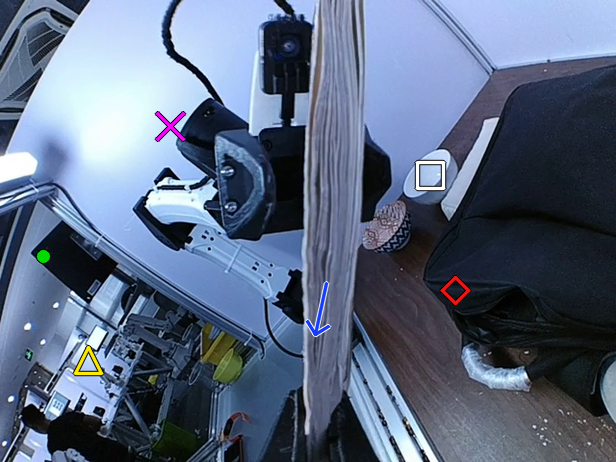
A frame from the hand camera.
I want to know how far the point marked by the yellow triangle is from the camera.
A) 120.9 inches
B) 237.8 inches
A
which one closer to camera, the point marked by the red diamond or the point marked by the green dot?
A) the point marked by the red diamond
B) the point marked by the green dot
A
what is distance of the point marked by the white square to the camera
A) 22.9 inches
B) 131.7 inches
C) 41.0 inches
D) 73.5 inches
A
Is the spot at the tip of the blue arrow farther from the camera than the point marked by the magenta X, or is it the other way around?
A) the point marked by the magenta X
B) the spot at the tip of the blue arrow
A
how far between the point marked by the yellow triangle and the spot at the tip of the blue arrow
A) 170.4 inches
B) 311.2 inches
A
